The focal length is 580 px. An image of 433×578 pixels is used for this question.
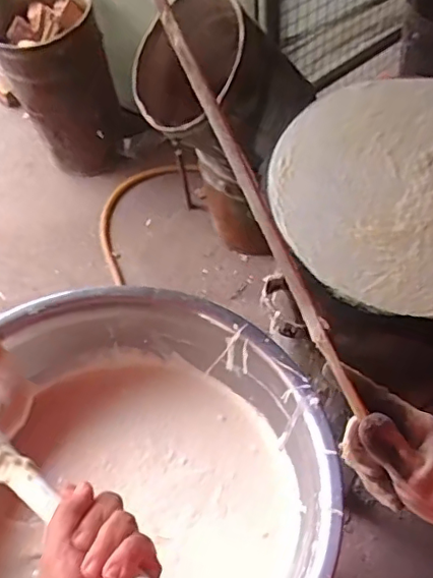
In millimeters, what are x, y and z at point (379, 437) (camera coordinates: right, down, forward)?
(118, 107, 401)

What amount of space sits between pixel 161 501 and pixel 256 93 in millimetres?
881

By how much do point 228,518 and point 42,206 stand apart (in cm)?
151.8

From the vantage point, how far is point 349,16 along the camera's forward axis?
6.642ft

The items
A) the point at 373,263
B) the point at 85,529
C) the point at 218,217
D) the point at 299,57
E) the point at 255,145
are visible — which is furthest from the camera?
the point at 299,57

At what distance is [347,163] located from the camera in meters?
0.798

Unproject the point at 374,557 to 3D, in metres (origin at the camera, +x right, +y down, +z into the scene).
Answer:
(0.372, 0.627, 1.253)

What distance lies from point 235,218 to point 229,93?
1.556ft

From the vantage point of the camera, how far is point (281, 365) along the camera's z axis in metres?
0.729

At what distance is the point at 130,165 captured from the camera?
2.097 metres

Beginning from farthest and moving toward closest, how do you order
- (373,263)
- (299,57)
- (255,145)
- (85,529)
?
1. (299,57)
2. (255,145)
3. (373,263)
4. (85,529)

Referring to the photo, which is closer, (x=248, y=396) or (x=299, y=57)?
(x=248, y=396)

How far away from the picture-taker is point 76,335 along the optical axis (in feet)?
2.751

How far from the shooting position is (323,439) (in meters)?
0.661

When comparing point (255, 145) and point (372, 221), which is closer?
point (372, 221)

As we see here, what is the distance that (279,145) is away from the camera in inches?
31.89

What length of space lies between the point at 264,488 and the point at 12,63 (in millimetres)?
1522

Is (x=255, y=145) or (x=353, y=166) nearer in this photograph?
(x=353, y=166)

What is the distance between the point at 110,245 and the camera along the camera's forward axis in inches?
73.57

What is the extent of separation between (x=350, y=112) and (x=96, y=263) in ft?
3.703

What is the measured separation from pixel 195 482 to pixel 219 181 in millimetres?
1009

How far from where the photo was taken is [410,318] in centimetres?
67.5

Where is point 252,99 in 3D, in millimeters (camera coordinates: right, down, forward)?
(79, -387, 1301)
